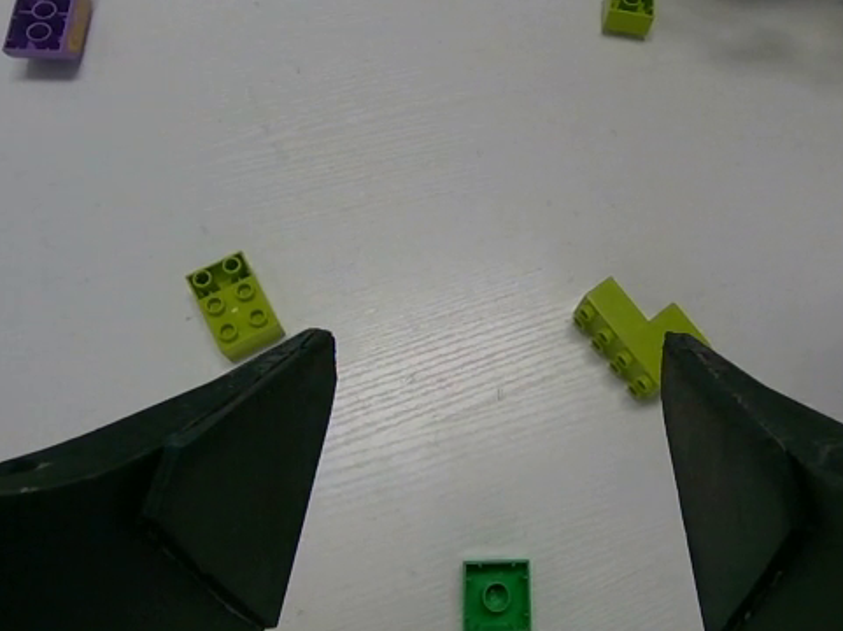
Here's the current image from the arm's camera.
| the green lego at (235, 305) lateral side relative to the gripper | left |
| finger-to-green brick at (495, 586) gap | 0.22 m |
